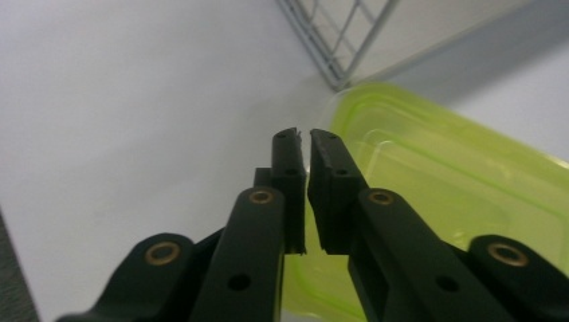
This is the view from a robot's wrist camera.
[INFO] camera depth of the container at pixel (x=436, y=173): 18.1 centimeters
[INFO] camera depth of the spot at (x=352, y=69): 17.2 centimeters
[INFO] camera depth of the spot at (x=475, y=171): 18.4 centimeters
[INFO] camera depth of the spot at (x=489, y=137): 18.9 centimeters
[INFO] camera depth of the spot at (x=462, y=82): 19.8 centimeters
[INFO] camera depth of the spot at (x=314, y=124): 18.2 centimeters
